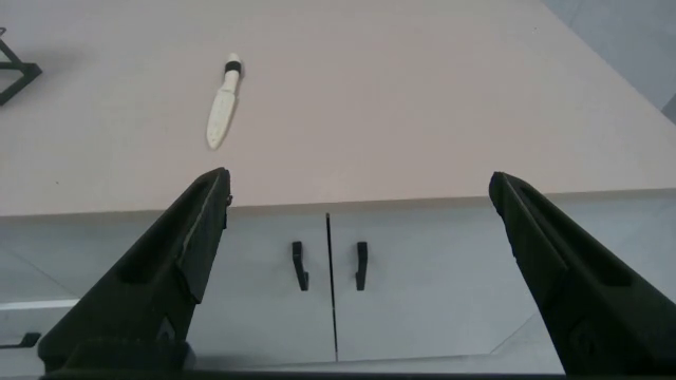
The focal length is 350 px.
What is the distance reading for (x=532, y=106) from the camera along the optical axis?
46.9 cm

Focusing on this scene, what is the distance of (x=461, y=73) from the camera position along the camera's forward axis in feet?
1.726

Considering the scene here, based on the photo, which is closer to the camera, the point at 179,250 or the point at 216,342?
the point at 179,250

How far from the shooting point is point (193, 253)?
0.095 meters

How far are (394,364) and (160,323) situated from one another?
965 millimetres

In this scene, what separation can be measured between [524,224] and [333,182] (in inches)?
11.07

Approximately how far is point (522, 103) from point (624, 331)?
47.6cm

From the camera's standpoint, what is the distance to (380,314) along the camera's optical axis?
62.3 cm

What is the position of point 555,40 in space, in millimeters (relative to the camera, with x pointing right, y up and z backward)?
(374, 254, -586)

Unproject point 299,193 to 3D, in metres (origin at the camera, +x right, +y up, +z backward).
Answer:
(-0.039, -0.005, -0.367)

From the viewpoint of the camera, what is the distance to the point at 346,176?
1.262 ft

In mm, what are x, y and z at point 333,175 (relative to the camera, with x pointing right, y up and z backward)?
(-3, 15, -385)

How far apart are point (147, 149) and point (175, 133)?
0.038 meters

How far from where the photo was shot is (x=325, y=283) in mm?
524

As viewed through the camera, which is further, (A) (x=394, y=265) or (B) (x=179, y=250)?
(A) (x=394, y=265)

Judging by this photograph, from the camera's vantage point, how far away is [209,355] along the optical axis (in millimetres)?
788

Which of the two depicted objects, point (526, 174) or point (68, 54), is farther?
point (68, 54)

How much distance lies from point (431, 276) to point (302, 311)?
0.235m

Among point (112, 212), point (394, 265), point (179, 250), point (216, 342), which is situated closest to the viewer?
point (179, 250)

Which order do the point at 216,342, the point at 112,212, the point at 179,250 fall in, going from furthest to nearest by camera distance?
the point at 216,342
the point at 112,212
the point at 179,250

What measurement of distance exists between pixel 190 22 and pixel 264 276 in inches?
19.24

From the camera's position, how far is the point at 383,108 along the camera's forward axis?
0.467 m

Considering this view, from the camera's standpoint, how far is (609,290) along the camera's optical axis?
7.4 centimetres
